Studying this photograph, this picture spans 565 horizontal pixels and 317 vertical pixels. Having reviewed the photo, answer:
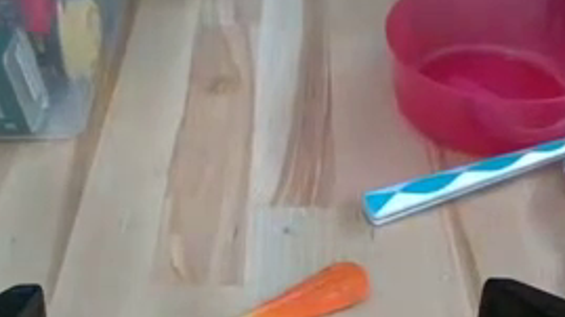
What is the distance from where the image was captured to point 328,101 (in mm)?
402

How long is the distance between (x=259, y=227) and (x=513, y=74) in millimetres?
182

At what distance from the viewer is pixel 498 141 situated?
35.3 centimetres

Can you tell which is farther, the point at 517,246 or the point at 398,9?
the point at 398,9

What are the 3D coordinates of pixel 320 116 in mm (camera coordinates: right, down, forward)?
(20, -23, 392)

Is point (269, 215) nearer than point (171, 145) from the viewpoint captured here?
Yes

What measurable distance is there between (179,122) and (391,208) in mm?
135

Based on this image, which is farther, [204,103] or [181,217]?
[204,103]

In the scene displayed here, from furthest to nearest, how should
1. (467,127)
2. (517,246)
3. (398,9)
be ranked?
(398,9) > (467,127) > (517,246)

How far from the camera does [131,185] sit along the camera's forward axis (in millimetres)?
356

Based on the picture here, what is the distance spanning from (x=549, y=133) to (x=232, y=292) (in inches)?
6.89

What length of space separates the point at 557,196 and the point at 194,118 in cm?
19.4

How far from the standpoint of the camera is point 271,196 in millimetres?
347

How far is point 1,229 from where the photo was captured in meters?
0.335

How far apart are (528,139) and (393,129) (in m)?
0.069

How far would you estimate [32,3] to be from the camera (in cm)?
32.5

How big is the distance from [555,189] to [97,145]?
9.42 inches

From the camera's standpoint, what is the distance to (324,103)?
1.313 feet

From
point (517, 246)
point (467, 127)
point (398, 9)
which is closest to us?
point (517, 246)

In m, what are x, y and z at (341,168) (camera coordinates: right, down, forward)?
(0.029, 0.006, 0.361)

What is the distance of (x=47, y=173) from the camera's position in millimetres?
365

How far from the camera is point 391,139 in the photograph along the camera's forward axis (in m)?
0.377

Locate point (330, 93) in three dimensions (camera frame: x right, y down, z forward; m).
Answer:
(0.027, -0.037, 0.407)
